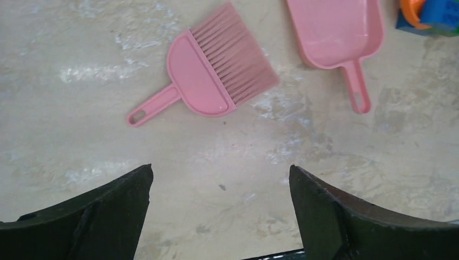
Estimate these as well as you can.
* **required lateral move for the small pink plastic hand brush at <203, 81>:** Left.
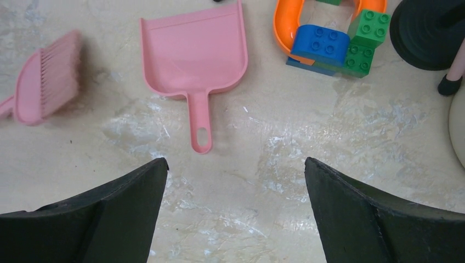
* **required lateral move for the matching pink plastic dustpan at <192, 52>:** Left.
